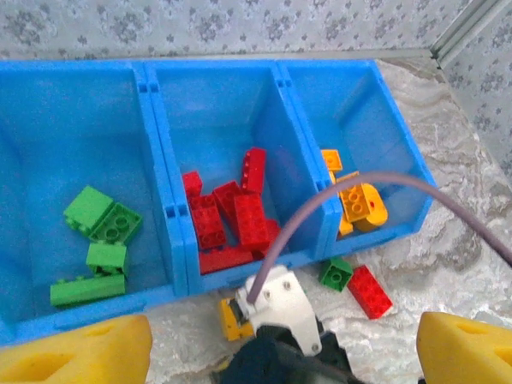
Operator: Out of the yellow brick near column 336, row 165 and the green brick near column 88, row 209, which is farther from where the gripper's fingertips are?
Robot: The yellow brick.
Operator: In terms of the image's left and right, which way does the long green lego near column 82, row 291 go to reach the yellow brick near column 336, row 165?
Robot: Right.
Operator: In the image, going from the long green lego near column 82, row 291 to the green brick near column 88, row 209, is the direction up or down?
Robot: Up.
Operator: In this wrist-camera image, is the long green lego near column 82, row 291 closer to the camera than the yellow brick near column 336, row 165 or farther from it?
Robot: Closer.
